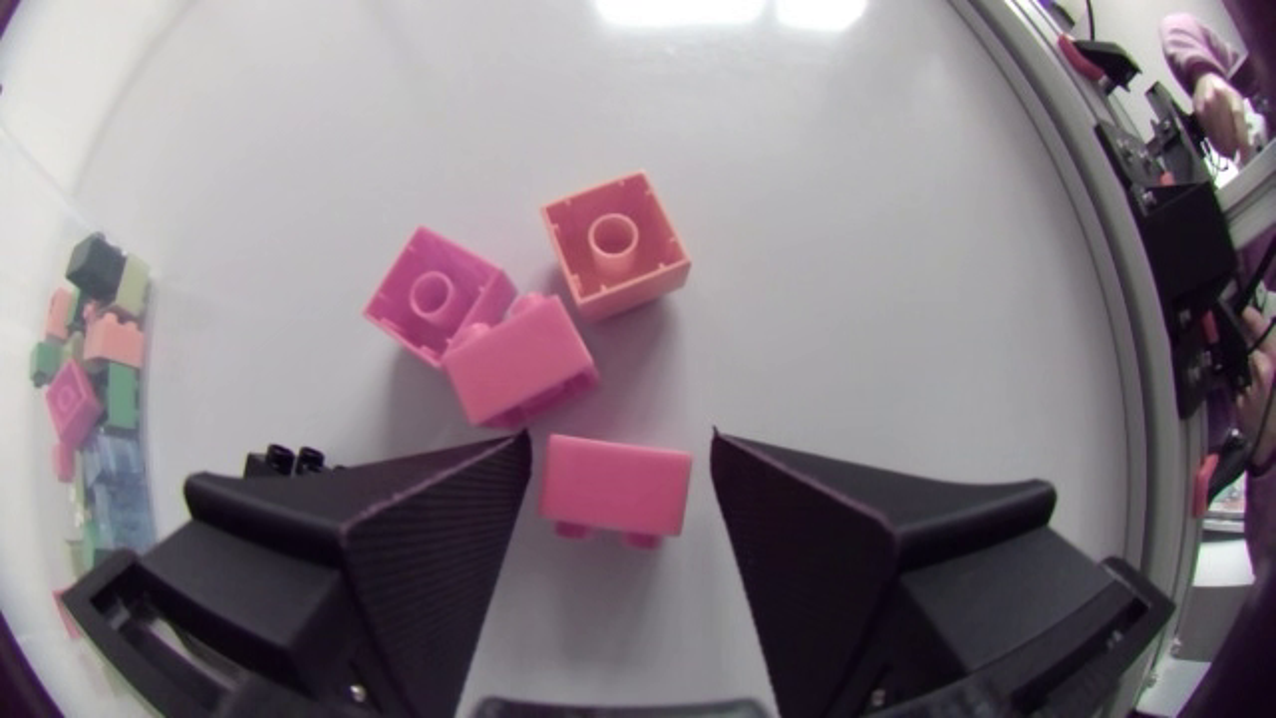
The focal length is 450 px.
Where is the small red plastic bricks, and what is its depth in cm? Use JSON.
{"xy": [619, 483], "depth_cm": 9.3}
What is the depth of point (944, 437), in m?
0.121
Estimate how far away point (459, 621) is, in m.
0.066
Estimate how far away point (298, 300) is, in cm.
14.0
